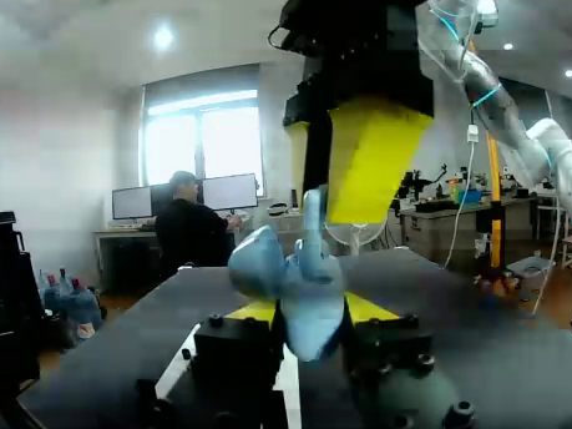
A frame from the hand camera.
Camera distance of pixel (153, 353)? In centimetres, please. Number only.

29.7

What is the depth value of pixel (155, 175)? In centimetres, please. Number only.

298.4

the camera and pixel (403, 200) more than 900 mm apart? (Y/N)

Y

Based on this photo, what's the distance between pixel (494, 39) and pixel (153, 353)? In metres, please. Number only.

3.713

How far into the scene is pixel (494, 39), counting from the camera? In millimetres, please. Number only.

1795

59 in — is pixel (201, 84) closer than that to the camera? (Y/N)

N

